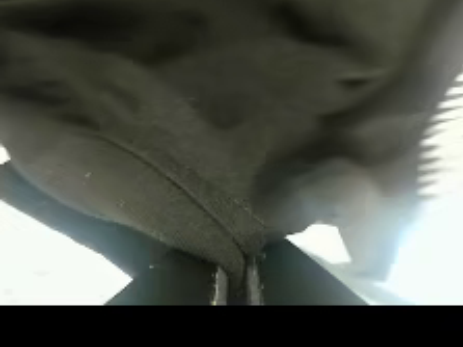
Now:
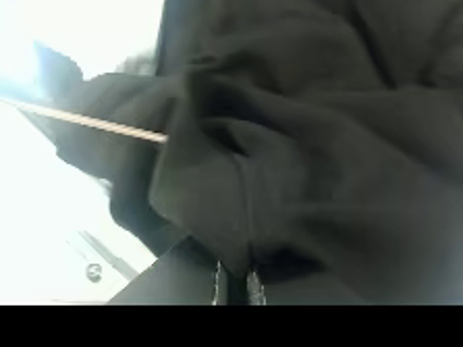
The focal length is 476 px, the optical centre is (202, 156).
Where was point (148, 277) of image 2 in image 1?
on the gripper
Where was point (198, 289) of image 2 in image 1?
on the gripper
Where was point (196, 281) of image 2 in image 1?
on the gripper
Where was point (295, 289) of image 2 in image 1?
on the gripper
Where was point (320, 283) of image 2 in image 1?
on the gripper
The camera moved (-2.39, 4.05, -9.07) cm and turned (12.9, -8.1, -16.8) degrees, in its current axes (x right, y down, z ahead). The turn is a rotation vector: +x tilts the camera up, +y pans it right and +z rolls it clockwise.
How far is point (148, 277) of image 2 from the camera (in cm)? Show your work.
Match in image 1: it moves with the camera, so can't triangulate
Depth ≈ 11.6 cm
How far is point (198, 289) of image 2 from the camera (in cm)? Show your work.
Match in image 1: it moves with the camera, so can't triangulate
Depth ≈ 11.2 cm
